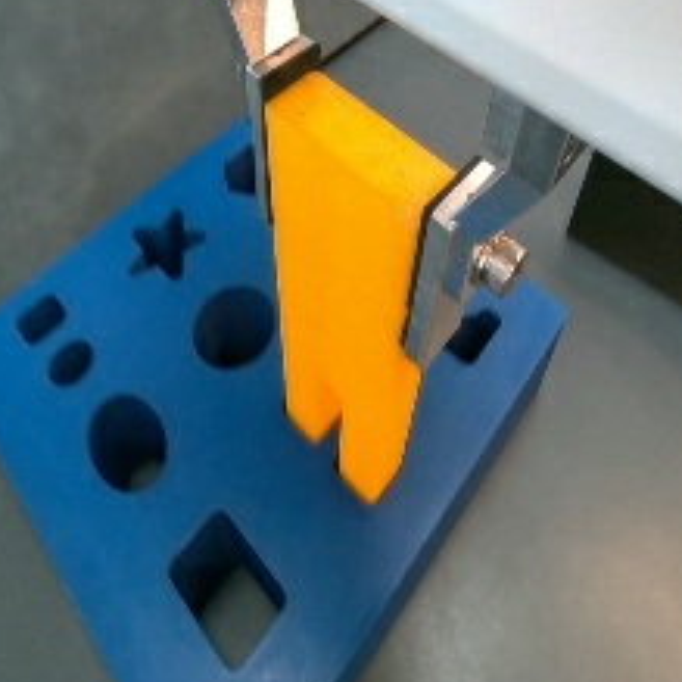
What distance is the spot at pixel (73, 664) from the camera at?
21.3 centimetres

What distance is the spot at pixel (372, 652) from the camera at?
20.4 centimetres

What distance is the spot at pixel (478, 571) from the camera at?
23.3 centimetres

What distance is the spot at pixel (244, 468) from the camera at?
20.6 centimetres

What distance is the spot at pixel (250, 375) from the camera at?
23.0 centimetres

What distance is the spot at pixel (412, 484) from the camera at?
20.2 centimetres

